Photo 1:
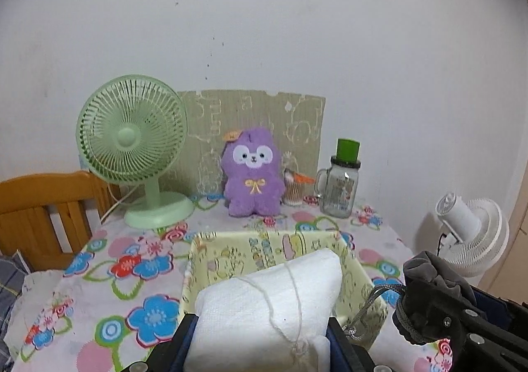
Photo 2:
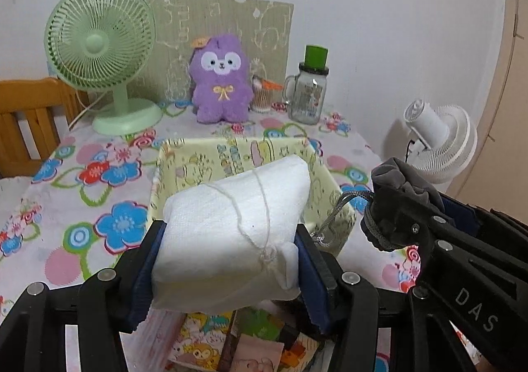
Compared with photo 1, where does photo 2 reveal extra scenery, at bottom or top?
bottom
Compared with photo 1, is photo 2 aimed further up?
no
